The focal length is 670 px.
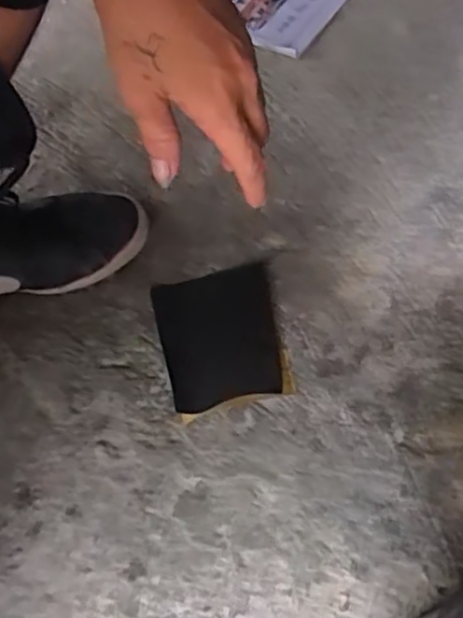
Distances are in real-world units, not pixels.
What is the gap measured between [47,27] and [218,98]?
1.865 ft

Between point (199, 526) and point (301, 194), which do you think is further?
point (301, 194)

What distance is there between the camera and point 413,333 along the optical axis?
65.5 cm

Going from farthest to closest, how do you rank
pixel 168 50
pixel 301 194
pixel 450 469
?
1. pixel 301 194
2. pixel 450 469
3. pixel 168 50

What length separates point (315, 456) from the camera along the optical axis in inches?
24.63

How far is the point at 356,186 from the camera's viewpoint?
71.7 cm

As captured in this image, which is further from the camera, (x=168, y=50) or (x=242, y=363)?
(x=242, y=363)

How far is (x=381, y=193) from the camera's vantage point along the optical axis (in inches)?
27.94

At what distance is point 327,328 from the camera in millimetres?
666

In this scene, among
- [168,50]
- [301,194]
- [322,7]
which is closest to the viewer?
[168,50]

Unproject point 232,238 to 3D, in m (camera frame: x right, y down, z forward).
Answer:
(0.004, -0.077, 0.700)

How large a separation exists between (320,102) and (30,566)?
54.6 centimetres

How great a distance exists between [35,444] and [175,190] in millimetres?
282

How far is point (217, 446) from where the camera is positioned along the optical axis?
0.64m

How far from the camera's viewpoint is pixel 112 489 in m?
0.63

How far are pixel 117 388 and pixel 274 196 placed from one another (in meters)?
0.25

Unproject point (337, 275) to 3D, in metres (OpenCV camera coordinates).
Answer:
(0.110, -0.037, 0.680)

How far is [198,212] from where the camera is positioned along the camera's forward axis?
0.71 metres

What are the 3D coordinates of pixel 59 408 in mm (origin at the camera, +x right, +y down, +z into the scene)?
(-156, 87, 664)

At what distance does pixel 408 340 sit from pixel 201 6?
408 mm

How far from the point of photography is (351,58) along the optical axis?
77.3 cm

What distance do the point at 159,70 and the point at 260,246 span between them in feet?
1.18
